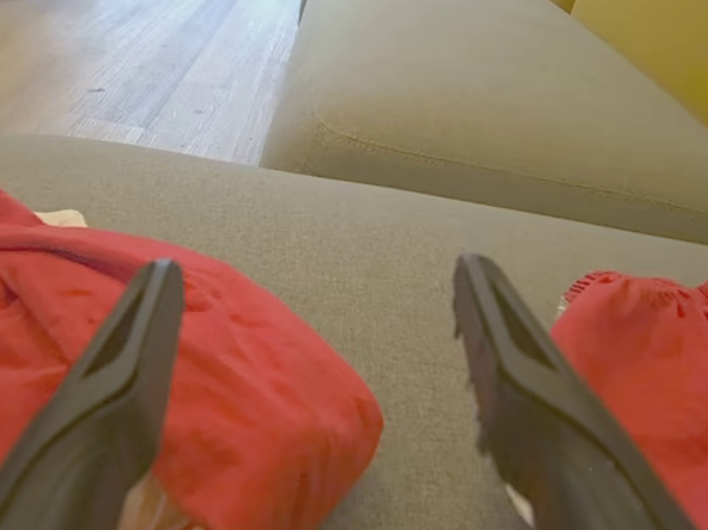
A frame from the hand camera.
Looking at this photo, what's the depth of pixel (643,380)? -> approximately 12.5 inches
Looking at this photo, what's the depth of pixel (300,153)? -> approximately 27.4 inches
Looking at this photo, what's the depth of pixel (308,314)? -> approximately 13.4 inches
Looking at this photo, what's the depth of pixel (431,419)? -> approximately 11.7 inches
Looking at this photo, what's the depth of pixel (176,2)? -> approximately 85.8 inches
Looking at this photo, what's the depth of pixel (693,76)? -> approximately 41.7 inches
